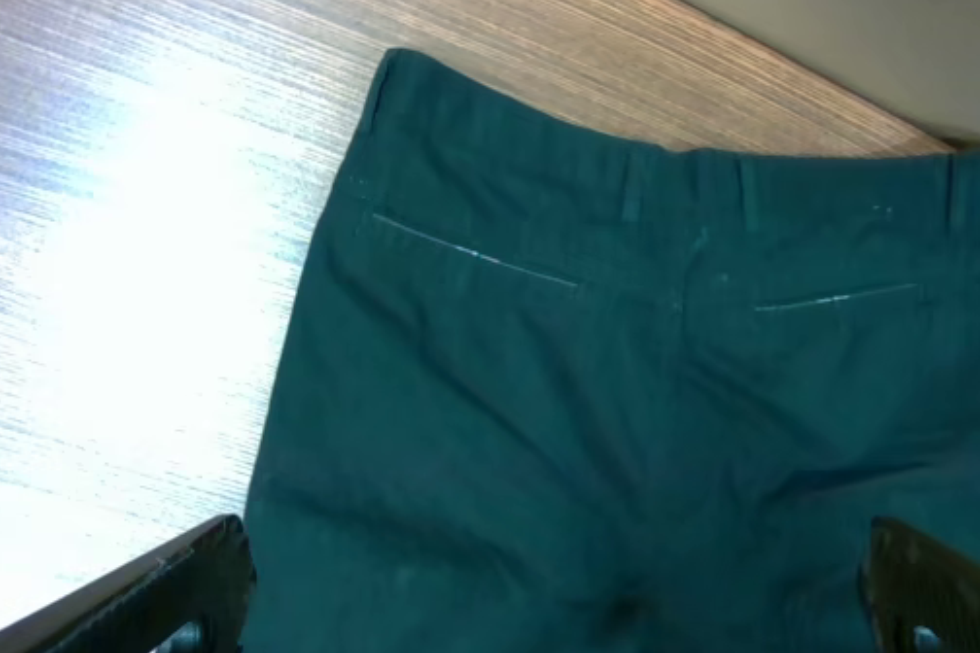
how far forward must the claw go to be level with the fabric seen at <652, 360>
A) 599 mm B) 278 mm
B
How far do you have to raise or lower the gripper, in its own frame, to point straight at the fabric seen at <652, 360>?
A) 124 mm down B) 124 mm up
A
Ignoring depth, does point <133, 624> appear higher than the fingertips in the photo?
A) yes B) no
B
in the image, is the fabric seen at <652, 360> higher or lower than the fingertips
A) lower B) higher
B
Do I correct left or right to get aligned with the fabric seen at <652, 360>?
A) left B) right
B
